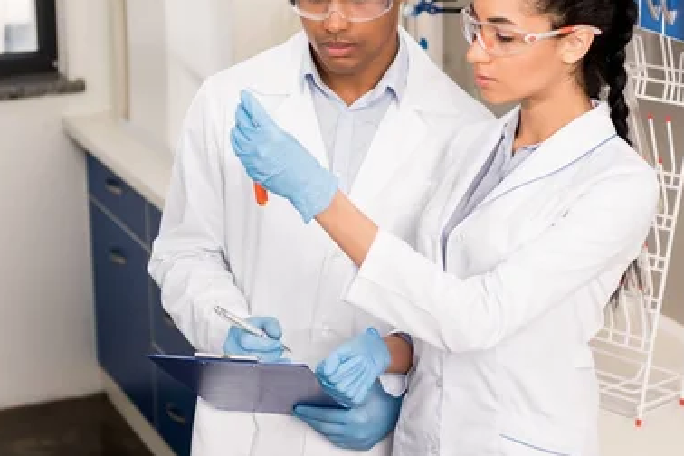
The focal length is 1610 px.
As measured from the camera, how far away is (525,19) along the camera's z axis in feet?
6.10

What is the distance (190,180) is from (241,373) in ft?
1.32

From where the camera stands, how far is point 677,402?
258 cm

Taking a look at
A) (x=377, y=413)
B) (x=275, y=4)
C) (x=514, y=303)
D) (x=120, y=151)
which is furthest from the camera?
(x=120, y=151)

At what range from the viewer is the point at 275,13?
11.2 ft

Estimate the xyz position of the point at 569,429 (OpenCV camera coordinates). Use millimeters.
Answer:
(276, 246, 1962)

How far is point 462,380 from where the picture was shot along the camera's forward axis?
1985 mm

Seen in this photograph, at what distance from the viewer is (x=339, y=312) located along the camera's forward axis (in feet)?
7.51

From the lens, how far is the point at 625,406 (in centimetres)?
256

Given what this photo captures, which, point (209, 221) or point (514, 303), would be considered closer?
point (514, 303)

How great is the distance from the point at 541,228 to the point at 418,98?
459 millimetres

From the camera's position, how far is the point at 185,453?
3.84 metres

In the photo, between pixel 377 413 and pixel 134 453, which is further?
pixel 134 453

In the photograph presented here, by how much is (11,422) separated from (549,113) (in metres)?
2.86

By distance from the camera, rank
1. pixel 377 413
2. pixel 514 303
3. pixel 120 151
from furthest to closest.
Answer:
pixel 120 151 → pixel 377 413 → pixel 514 303

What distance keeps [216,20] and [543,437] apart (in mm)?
1819

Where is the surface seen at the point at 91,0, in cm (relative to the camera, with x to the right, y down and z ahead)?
(-68, -62, 438)

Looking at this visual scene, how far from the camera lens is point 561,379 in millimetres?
1954

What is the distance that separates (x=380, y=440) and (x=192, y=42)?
168cm

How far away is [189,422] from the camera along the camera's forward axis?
3.75 meters

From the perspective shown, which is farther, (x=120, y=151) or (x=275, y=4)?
(x=120, y=151)

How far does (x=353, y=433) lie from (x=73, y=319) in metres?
2.46

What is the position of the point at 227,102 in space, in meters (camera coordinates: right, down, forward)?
(-0.16, -0.18, 2.30)
